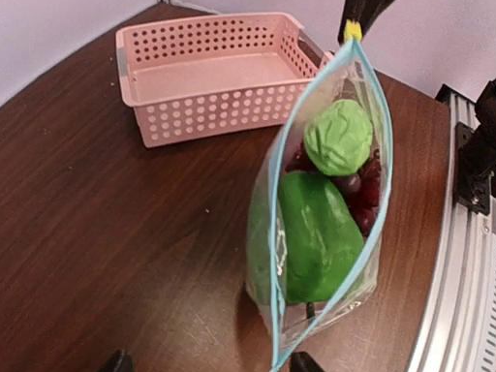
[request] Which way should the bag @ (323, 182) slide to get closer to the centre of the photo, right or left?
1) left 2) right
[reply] 1
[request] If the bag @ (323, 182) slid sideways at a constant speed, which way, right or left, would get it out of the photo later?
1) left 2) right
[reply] 1
